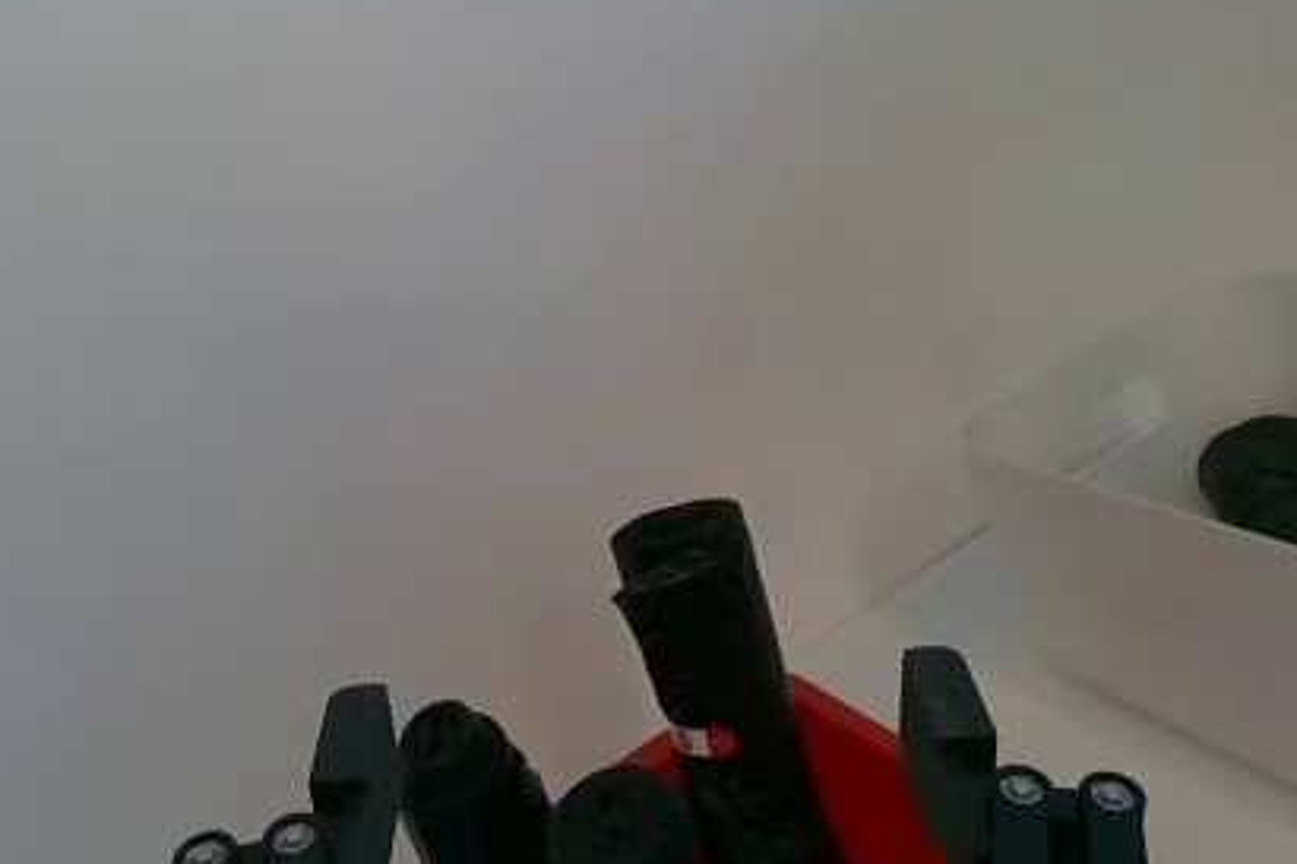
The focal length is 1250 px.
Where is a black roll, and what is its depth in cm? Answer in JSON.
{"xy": [694, 599], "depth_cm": 40.5}
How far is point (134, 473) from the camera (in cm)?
46.5
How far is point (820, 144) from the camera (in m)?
0.59
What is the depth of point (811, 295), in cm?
59.3
